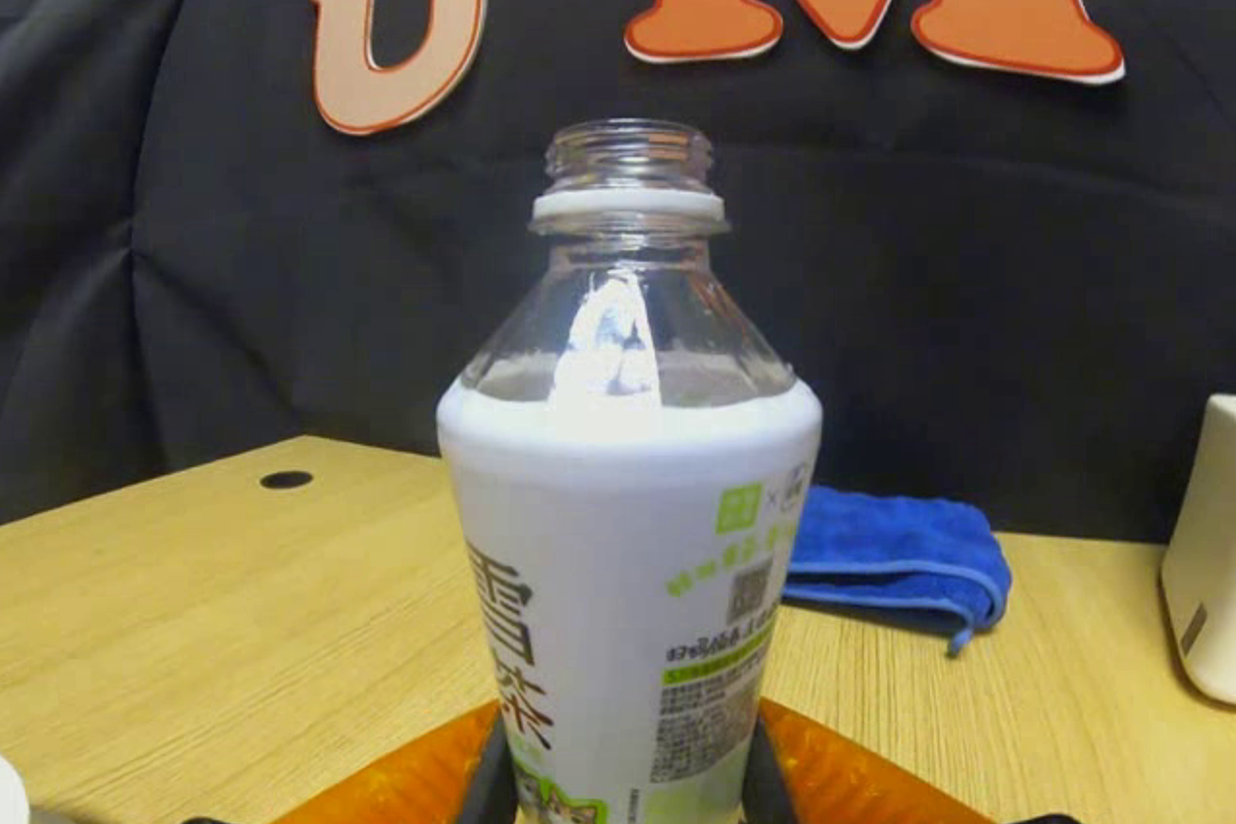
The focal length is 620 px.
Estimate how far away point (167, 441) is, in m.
0.671
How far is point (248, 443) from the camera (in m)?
0.631
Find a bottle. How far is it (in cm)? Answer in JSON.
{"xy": [630, 423], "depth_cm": 7.4}
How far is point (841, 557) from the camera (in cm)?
33.9
